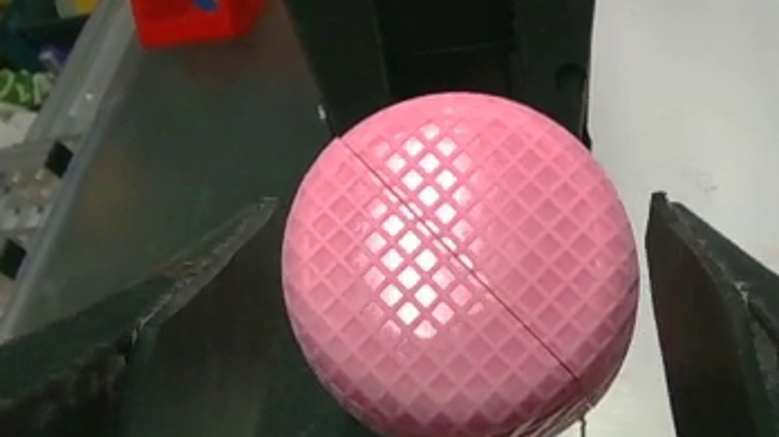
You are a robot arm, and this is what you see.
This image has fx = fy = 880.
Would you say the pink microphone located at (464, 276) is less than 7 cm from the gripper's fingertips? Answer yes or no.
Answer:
yes
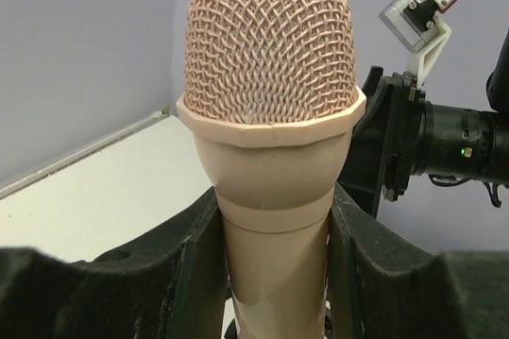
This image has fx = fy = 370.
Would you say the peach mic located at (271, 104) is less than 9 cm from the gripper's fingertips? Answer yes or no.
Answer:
yes
